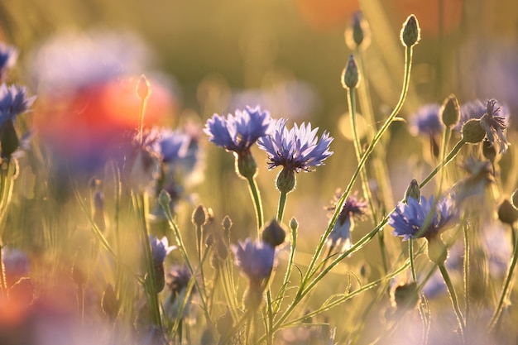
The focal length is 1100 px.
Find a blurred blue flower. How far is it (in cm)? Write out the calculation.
Position in the image: (295, 146)
Edges: (258, 145), (332, 152)
Apparent span = √((332 - 258)² + (152 - 145)²) = 74 px
True span ≈ 3.5 cm
Depth = focal length × true span / apparent span = 1100 × 3.5 / 74 = 52.0 cm
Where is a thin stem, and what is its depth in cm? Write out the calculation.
Position in the image: (362, 165)
Edges: (299, 290), (411, 47)
Apparent span = √((411 - 299)² + (290 - 47)²) = 268 px
True span ≈ 12.6 cm
Depth = focal length × true span / apparent span = 1100 × 12.6 / 268 = 51.7 cm
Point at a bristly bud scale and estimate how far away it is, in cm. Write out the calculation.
Position in the image: (350, 74)
Edges: (349, 88), (352, 55)
Apparent span = √((352 - 349)² + (88 - 55)²) = 33 px
True span ≈ 1.7 cm
Depth = focal length × true span / apparent span = 1100 × 1.7 / 33 = 56.7 cm
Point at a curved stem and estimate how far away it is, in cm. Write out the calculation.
Position in the image: (453, 299)
Edges: (442, 264), (463, 342)
Apparent span = √((463 - 442)² + (342 - 264)²) = 81 px
True span ≈ 3.7 cm
Depth = focal length × true span / apparent span = 1100 × 3.7 / 81 = 50.2 cm
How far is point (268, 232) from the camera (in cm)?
46.2
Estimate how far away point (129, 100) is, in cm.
60.7
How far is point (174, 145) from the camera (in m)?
0.658
